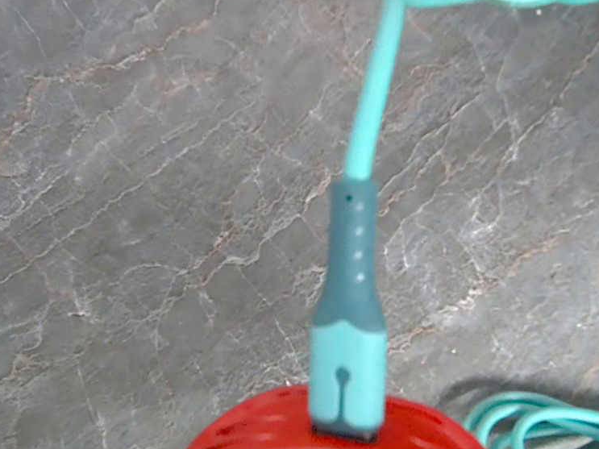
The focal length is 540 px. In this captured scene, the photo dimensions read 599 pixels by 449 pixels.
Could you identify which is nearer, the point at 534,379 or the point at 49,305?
the point at 534,379

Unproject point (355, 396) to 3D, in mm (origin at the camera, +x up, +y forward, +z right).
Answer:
(-22, 73, 8)

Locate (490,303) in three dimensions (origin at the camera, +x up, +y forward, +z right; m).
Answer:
(-0.026, 0.184, 0.067)

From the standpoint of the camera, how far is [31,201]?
210 millimetres

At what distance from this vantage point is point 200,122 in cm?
20.5

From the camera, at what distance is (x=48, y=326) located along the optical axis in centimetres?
20.4

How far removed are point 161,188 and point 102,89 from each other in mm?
43

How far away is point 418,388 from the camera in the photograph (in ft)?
0.605

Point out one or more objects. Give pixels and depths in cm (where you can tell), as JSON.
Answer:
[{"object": "teal cable", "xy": [372, 102]}, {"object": "teal plug", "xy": [345, 349], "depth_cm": 7.2}]

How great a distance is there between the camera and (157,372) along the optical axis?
19.7cm

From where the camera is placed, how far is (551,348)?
0.180 meters

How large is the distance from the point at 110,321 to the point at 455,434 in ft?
0.500

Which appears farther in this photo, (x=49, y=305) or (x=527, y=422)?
(x=49, y=305)

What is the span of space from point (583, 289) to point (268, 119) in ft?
0.411

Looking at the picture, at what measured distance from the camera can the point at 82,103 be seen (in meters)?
0.211

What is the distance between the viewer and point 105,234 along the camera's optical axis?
0.205 m

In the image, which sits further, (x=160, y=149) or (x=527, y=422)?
(x=160, y=149)

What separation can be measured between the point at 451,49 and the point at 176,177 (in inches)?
4.33
